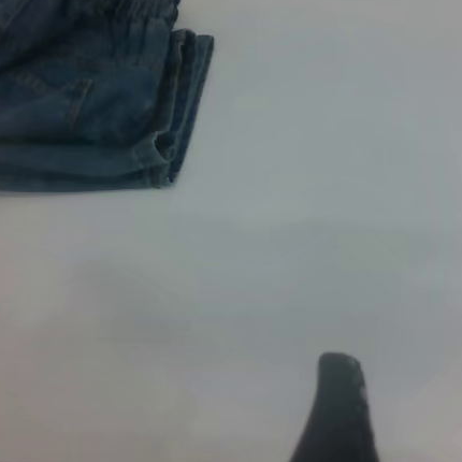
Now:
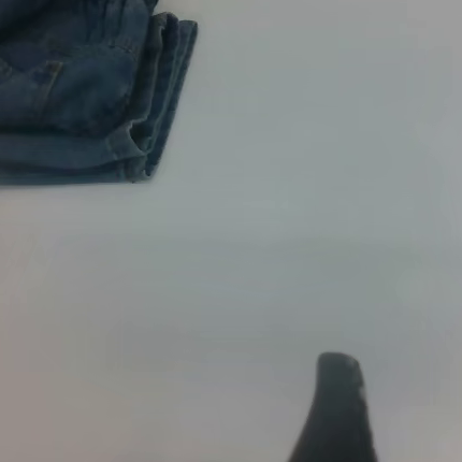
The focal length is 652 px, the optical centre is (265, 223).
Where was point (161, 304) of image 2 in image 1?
[186, 300]
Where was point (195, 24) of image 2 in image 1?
[211, 38]
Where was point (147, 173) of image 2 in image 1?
[170, 180]
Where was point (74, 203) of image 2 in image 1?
[104, 208]
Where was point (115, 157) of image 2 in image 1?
[141, 166]
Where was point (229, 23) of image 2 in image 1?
[242, 36]
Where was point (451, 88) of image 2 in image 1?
[451, 96]
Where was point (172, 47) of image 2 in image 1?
[190, 62]
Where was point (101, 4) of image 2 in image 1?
[124, 23]
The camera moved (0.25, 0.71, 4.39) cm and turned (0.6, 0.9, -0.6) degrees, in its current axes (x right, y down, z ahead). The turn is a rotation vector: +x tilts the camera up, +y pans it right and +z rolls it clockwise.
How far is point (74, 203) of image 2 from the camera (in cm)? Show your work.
Match in image 1: (104, 208)
Lens distortion: small
Without the rotation = (104, 208) rotated by (-0.6, -0.9, 0.6) degrees = (93, 213)
Shift in x = 93 - 74 = 19 px
Pixels from centre = 93 - 265 = -172 px
Depth = (focal length * move right - pixels from centre * move ahead) / shift = (652 * 0.25 - (-172) * 4.39) / 19 = (163 - (-755.08)) / 19 = 918.08 / 19 = 48.3 cm
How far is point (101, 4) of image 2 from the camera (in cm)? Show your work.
Match in image 1: (124, 23)
Lens distortion: small
Without the rotation = (124, 23) rotated by (-0.6, -0.9, 0.6) degrees = (116, 28)
Shift in y = 28 - 4 = 24 px
Pixels from centre = 28 - 223 = -195 px
Depth = (focal length * move down - pixels from centre * move ahead) / shift = (652 * 0.71 - (-195) * 4.39) / 24 = (462.92 - (-856.05)) / 24 = 1318.97 / 24 = 55.0 cm
